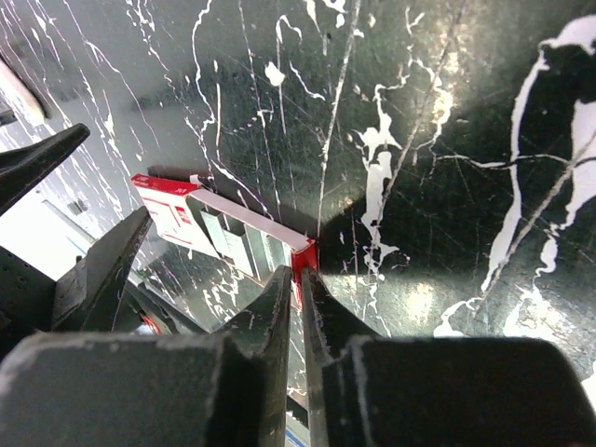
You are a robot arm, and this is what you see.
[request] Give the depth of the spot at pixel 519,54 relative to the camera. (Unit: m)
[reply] 0.064 m or so.
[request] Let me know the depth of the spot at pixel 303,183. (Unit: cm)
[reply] Somewhere near 12.5 cm.
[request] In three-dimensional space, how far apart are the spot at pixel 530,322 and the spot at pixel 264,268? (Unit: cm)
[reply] It's about 10.9 cm.
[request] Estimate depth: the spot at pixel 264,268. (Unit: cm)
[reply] The camera is 17.1 cm from the spot at pixel 264,268.
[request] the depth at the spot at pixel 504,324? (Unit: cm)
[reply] The spot at pixel 504,324 sits about 10.1 cm away.
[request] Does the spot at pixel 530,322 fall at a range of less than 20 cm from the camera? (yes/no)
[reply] Yes
